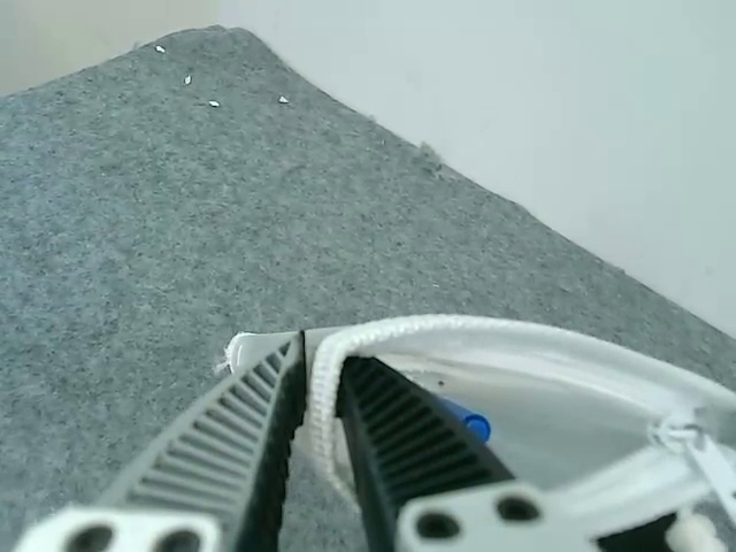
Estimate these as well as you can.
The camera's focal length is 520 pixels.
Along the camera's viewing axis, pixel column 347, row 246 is 37.2 cm out.
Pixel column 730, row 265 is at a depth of 38.5 cm.
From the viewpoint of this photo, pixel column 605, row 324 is 38.1 cm away.
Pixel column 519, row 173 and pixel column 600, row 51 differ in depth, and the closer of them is pixel column 600, row 51.
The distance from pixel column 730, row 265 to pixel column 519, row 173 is 16.9 cm.
